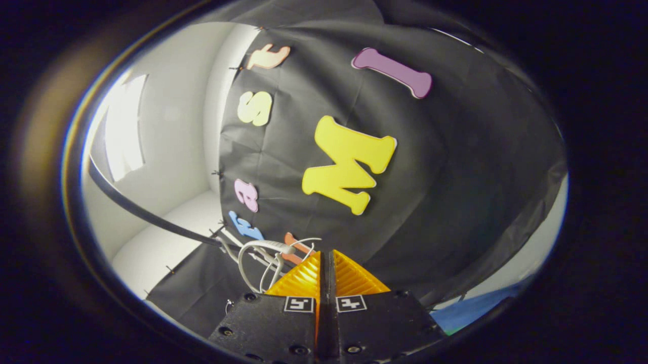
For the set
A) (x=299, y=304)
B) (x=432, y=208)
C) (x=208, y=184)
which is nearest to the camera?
(x=299, y=304)

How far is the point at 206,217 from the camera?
1.87 meters

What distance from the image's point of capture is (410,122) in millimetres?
408

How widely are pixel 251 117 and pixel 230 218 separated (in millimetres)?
902

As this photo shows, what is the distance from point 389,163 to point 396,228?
0.28m

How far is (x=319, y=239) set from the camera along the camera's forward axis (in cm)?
74.0

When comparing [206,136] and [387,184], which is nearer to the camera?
[387,184]

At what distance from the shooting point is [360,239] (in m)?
0.64

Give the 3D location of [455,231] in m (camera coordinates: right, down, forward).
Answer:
(0.497, 0.198, 0.451)

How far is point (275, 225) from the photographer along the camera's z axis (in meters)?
0.84

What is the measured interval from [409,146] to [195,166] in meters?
2.65

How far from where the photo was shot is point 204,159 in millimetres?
1933

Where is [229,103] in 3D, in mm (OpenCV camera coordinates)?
(-608, -590, 777)

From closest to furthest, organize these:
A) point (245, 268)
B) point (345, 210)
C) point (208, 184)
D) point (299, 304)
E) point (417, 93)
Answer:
point (299, 304) → point (417, 93) → point (345, 210) → point (245, 268) → point (208, 184)

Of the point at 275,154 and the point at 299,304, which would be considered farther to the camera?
the point at 275,154

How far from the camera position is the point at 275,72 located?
22.45 inches

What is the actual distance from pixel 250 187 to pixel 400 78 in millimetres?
923

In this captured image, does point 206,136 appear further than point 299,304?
Yes

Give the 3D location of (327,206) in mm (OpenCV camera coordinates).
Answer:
(10, 94, 655)

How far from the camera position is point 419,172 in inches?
17.72

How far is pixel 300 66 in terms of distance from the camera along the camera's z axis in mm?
506

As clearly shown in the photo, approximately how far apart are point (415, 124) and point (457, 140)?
0.15 meters

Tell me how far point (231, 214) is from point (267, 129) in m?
0.82
